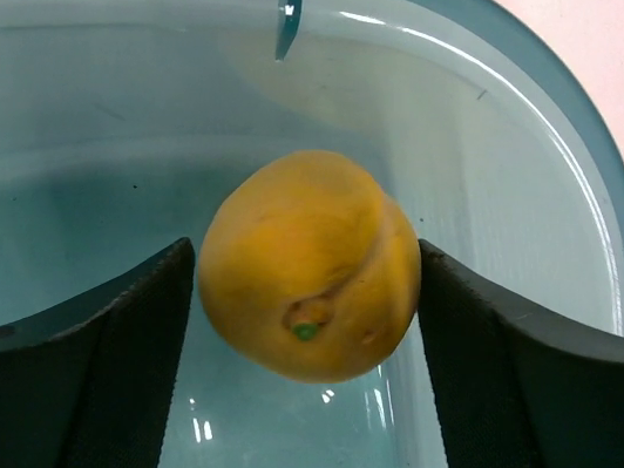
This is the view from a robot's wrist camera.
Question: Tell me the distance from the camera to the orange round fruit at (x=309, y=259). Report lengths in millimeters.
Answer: ~112 millimetres

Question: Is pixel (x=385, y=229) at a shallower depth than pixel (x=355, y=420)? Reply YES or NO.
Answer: YES

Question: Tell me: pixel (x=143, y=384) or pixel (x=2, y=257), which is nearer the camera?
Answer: pixel (x=143, y=384)

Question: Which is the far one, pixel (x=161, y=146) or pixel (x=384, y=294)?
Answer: pixel (x=161, y=146)

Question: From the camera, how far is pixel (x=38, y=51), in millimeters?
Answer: ~134 millimetres

